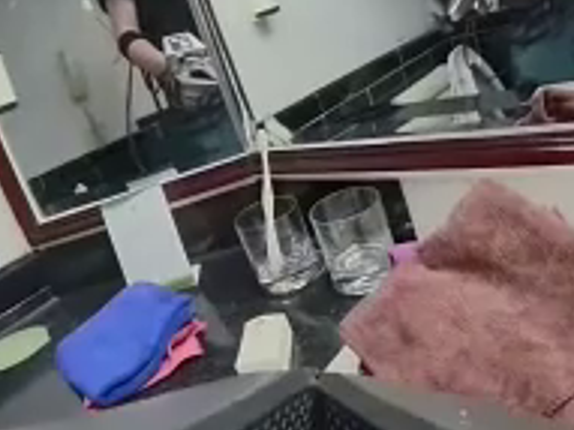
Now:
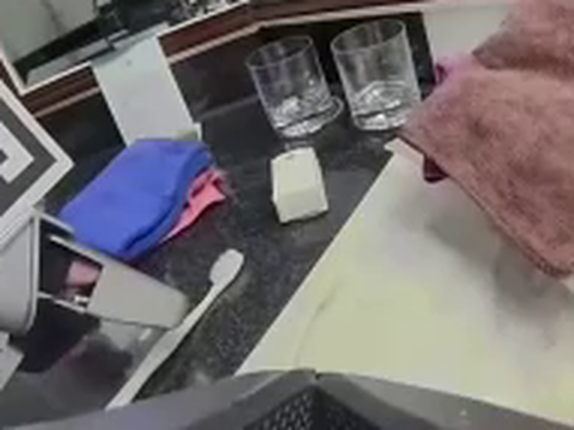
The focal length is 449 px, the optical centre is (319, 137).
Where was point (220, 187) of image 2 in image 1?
[202, 340]
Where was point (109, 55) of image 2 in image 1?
[119, 196]
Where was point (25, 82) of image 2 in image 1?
[44, 212]
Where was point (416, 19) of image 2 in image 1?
[393, 186]
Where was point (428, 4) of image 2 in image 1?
[403, 173]
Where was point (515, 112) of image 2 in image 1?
[441, 322]
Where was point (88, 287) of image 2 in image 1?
out of view
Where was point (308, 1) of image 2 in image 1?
[297, 160]
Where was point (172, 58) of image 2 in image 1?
[174, 204]
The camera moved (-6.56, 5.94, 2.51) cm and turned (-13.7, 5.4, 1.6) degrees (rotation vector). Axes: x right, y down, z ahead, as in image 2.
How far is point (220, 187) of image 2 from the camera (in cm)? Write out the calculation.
In image 1: (202, 340)
Lens distortion: too large to triangulate
Estimated depth ≈ 46.4 cm
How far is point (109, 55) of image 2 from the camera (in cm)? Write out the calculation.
In image 1: (119, 196)
Lens distortion: too large to triangulate
Estimated depth ≈ 54.1 cm
